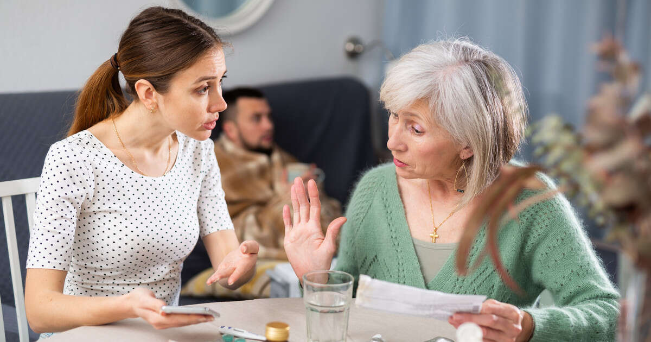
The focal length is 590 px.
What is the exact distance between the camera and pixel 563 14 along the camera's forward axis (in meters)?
2.90

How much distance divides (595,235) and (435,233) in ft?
6.36

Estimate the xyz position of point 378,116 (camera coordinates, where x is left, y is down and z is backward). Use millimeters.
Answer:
(-322, -328, -3576)

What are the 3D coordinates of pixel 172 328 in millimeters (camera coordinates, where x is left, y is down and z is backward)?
(262, 269, -1007)

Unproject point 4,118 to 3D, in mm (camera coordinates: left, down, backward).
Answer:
(1075, -177, -1970)

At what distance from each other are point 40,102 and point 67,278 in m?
0.97

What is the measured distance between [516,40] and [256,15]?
136 centimetres

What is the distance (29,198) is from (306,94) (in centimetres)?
181

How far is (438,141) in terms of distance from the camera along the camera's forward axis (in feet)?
4.16

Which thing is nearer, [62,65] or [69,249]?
[69,249]

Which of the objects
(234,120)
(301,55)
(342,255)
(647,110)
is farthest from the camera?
(301,55)

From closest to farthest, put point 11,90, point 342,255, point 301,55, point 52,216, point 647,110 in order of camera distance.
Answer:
point 647,110, point 52,216, point 342,255, point 11,90, point 301,55

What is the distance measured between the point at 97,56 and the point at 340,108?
1233 millimetres

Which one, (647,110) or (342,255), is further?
(342,255)

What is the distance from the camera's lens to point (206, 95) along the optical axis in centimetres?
132

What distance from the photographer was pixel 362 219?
4.65 ft

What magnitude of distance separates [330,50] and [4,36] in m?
1.76

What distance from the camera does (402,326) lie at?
3.47ft

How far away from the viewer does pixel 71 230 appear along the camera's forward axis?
118 centimetres

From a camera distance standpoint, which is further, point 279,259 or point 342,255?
point 279,259

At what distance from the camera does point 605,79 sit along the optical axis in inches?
108

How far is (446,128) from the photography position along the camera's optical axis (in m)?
1.25

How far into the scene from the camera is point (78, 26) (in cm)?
244
